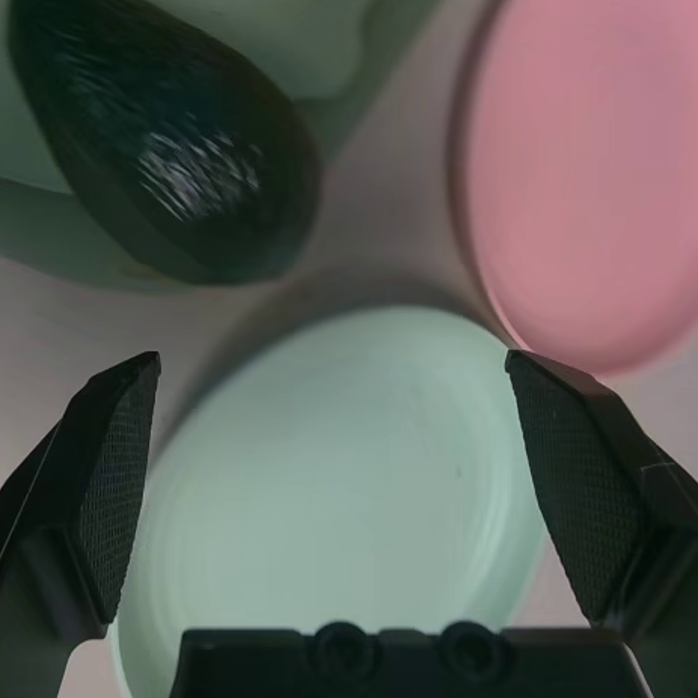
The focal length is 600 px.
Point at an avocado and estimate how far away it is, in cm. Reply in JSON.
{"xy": [181, 148], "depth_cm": 15.3}
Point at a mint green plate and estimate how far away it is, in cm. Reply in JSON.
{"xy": [345, 483], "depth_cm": 24.0}
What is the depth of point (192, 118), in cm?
15.2
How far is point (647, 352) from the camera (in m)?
0.28
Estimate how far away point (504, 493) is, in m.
0.27
